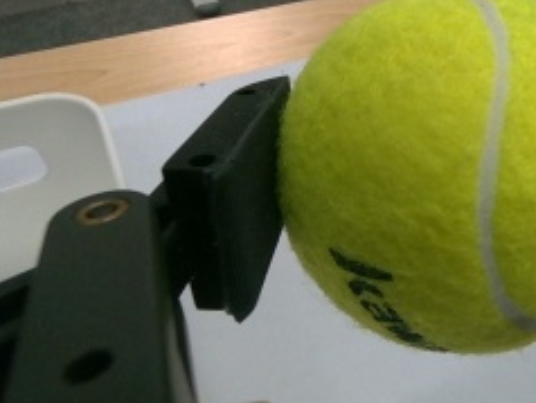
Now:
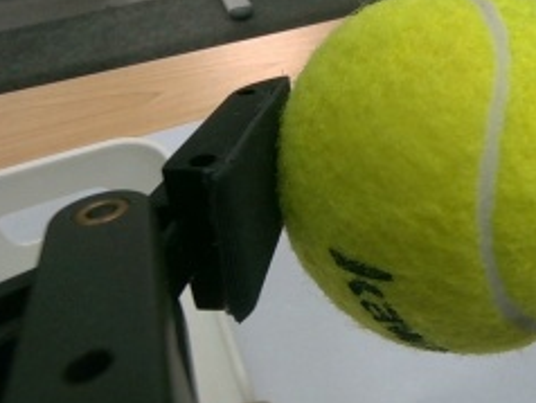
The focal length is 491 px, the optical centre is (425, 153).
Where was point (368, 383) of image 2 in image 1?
[310, 349]
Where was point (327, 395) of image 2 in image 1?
[268, 360]
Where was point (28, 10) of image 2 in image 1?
out of view
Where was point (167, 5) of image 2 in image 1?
[131, 1]
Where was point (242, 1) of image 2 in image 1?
out of view
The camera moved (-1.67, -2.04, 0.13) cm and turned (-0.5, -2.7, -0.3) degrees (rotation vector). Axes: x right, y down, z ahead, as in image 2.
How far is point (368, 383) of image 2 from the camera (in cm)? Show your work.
Match in image 1: (310, 349)
Lens distortion: small
Without the rotation = (310, 349) rotated by (0.5, 2.7, 0.3) degrees = (334, 342)
Disparity in y = 342 − 383 = -41 px
Pixels from centre = 342 − 153 = 189 px
Depth = (focal length × move down − pixels from centre × move ahead) ÷ disparity = (491 × (-2.04) − 189 × 0.13) ÷ (-41) = (-1001.64 − 24.57) ÷ (-41) = -1026.21 ÷ (-41) = 25.0 cm
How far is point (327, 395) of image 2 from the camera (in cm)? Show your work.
Match in image 1: (268, 360)
Lens distortion: small
Without the rotation = (268, 360) rotated by (0.5, 2.7, 0.3) degrees = (293, 351)
Disparity in y = 351 − 395 = -44 px
Pixels from centre = 351 − 153 = 198 px
Depth = (focal length × move down − pixels from centre × move ahead) ÷ disparity = (491 × (-2.04) − 198 × 0.13) ÷ (-44) = (-1001.64 − 25.74) ÷ (-44) = -1027.38 ÷ (-44) = 23.3 cm
